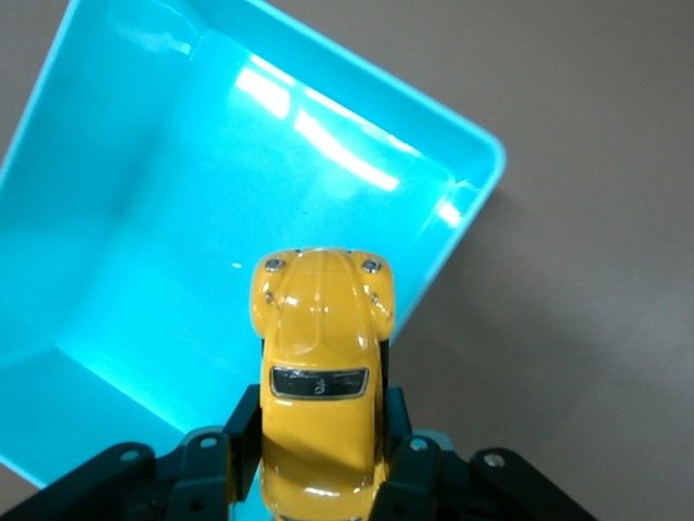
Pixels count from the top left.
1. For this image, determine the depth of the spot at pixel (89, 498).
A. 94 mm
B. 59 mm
A
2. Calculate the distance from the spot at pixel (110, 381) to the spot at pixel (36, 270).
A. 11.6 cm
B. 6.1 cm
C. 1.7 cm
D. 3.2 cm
A
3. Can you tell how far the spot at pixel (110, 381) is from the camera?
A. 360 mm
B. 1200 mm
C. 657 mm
A
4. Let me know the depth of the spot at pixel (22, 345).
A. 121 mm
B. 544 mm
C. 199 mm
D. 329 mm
D
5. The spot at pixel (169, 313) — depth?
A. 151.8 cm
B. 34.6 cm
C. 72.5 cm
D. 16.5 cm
B
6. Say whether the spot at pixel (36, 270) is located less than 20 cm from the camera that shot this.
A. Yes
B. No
B
